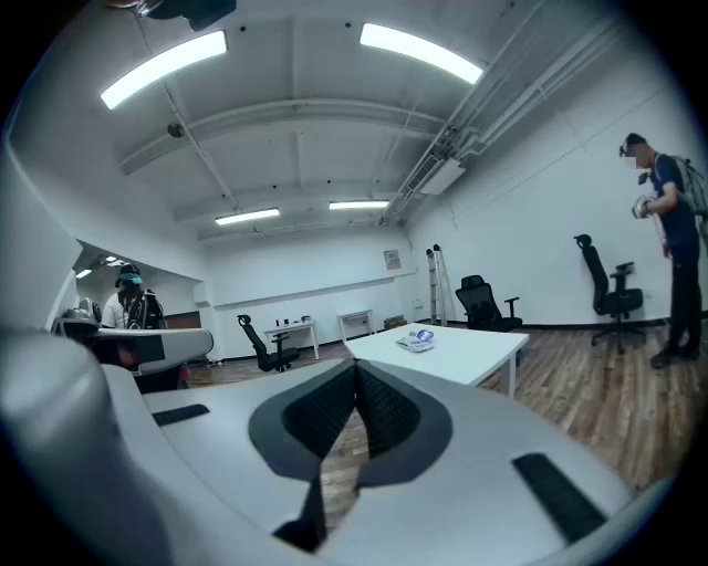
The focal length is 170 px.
Q: What depth does the camera see the pack at (417, 341) at, in m?
A: approx. 0.73 m
Q: If I'm looking through this camera, how far away is the table at (459, 355), in m?
A: approx. 0.54 m
